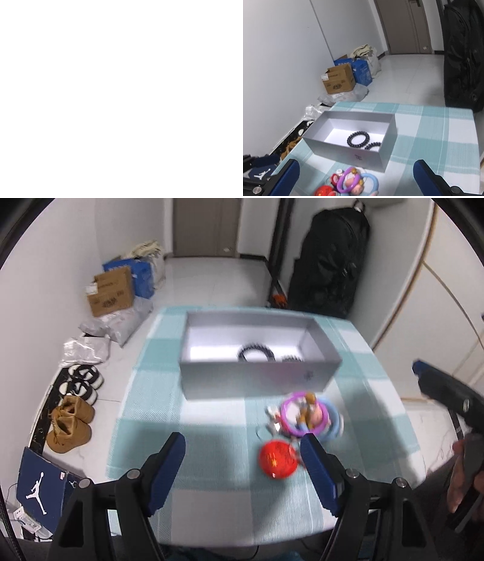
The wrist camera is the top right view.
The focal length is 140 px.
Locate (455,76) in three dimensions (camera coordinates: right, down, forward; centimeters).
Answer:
(31.2, -8.6, 38.6)

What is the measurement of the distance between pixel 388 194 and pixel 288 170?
174 mm

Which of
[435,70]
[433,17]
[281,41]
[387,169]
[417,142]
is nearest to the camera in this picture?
[387,169]

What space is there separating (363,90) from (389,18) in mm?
1730

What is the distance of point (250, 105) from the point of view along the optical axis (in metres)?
0.76

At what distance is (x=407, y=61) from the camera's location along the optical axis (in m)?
2.08

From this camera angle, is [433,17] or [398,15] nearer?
[433,17]

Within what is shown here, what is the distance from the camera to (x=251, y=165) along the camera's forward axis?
0.500 feet

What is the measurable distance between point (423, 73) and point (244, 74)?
181.0cm

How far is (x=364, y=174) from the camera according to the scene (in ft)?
0.70

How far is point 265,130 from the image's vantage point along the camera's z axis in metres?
0.86

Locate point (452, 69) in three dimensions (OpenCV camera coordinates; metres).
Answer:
(0.297, -0.110, 0.380)

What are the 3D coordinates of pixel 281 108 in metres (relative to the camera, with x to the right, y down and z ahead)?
(-0.685, 0.069, 0.997)

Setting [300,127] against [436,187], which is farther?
[300,127]

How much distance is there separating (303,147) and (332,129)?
0.311 feet

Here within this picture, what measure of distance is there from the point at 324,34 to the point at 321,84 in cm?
56.4

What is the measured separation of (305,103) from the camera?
3.946 feet

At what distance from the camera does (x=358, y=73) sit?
142.4cm

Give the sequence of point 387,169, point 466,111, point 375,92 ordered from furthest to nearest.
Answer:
1. point 375,92
2. point 466,111
3. point 387,169

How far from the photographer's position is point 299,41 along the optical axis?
1.09m

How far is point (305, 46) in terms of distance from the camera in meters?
1.16

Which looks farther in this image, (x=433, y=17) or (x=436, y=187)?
(x=433, y=17)

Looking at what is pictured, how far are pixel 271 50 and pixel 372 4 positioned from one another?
2.04m
